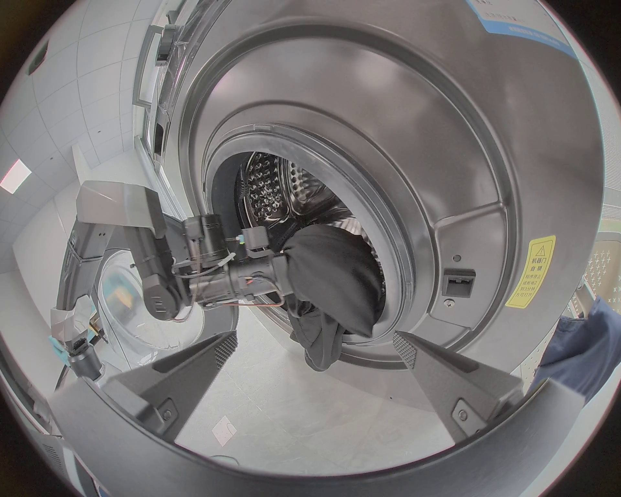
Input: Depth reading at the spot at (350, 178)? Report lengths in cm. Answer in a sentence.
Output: From where the picture was taken, the spot at (350, 178) is about 9.6 centimetres away.
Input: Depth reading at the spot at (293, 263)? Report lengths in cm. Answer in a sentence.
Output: From where the picture was taken, the spot at (293, 263) is about 19.4 centimetres away.
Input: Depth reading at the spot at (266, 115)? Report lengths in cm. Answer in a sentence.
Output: From where the picture was taken, the spot at (266, 115) is about 10.3 centimetres away.
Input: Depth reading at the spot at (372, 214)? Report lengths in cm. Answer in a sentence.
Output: From where the picture was taken, the spot at (372, 214) is about 10.2 centimetres away.
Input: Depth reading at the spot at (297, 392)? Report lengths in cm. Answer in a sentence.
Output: From where the picture was taken, the spot at (297, 392) is about 43.7 centimetres away.
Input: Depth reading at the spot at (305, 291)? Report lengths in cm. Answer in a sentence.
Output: From where the picture was taken, the spot at (305, 291) is about 18.7 centimetres away.
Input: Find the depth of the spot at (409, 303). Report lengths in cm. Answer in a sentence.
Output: The z-distance from the camera to the spot at (409, 303) is 12.3 centimetres.
